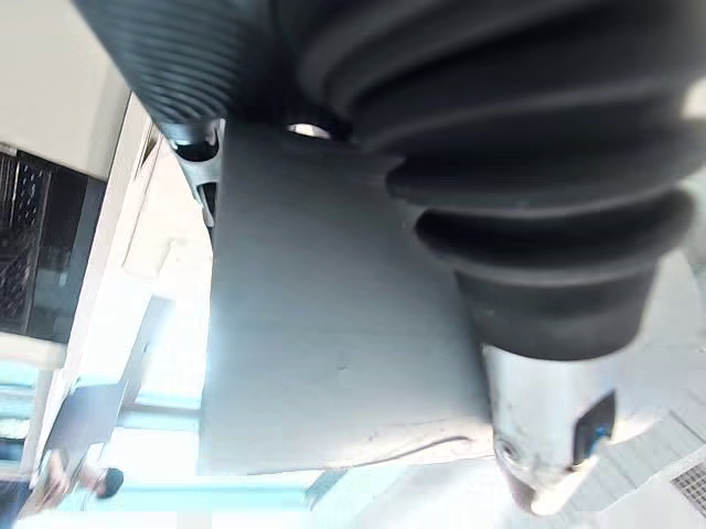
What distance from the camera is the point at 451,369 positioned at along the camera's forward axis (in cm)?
7.9

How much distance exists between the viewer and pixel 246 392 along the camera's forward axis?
0.215ft

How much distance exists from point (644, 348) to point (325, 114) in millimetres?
92

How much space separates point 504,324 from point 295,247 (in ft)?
0.150

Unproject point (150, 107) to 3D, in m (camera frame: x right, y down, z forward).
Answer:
(-0.049, -0.038, 0.077)

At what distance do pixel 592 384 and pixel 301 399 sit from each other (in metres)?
0.058

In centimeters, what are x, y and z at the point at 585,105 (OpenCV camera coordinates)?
(2.7, -2.0, 4.0)

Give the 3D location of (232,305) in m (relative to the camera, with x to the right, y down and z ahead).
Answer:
(-0.026, 0.006, 0.067)

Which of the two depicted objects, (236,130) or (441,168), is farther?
(236,130)

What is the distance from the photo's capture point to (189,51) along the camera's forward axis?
60mm

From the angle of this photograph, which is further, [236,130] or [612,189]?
[236,130]

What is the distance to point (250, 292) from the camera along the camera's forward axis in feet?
0.224

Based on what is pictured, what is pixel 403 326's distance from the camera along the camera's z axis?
76mm

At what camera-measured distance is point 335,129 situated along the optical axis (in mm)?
83

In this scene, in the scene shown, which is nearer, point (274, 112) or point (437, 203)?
point (437, 203)

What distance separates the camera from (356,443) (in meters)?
0.072

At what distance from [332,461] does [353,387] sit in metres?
0.016

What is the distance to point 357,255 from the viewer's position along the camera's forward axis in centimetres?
7.6

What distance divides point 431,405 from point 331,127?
7.0 cm

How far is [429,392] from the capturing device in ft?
0.251
